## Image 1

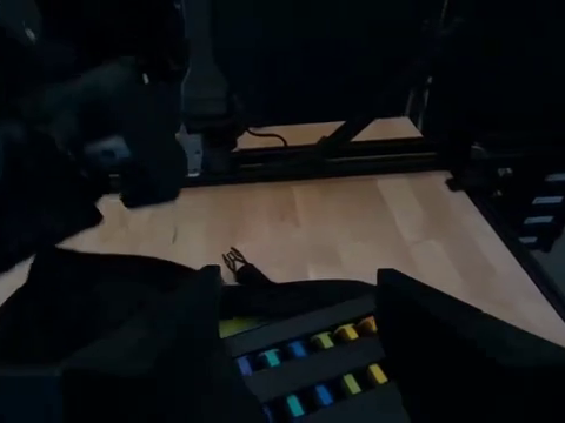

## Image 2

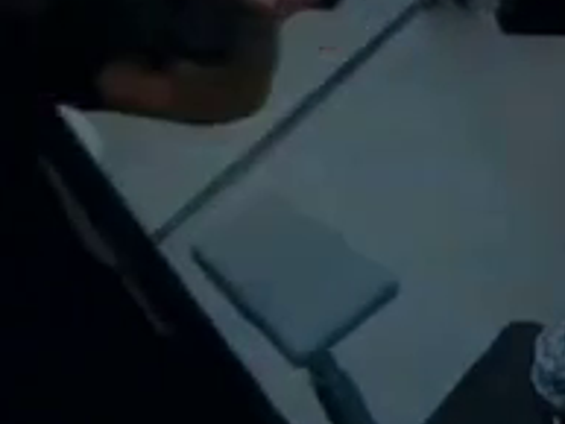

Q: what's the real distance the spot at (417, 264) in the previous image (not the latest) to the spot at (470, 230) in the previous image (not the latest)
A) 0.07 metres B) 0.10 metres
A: B) 0.10 metres
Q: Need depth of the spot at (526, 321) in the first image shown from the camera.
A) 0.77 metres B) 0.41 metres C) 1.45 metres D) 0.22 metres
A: B) 0.41 metres
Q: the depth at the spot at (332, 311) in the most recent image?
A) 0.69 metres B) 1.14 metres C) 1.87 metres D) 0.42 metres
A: A) 0.69 metres
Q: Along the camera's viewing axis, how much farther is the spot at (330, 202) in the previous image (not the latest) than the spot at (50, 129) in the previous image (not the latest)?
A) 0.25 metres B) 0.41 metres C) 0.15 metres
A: B) 0.41 metres
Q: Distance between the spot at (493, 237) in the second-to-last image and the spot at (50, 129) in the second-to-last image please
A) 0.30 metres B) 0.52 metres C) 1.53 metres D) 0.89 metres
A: B) 0.52 metres
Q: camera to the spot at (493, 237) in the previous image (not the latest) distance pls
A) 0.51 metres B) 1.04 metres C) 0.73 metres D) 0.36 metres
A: A) 0.51 metres
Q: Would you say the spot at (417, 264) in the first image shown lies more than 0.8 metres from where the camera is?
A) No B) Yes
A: A) No
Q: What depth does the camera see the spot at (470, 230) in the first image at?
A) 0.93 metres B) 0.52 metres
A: B) 0.52 metres
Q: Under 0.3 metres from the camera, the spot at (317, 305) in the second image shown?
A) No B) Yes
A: A) No
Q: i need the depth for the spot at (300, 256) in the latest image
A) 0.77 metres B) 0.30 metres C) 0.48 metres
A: A) 0.77 metres
